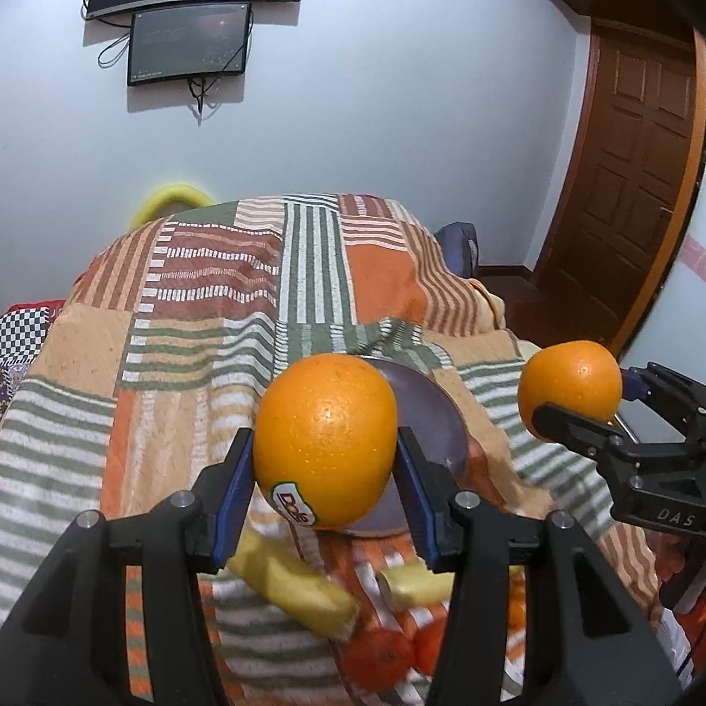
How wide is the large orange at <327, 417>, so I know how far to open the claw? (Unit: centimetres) 4.6 cm
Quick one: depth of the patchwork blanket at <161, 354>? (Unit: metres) 0.355 m
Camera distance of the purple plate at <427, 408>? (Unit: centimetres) 32.4 cm
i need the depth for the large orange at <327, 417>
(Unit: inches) 3.8 in
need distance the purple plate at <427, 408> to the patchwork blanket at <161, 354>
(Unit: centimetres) 30.0 cm
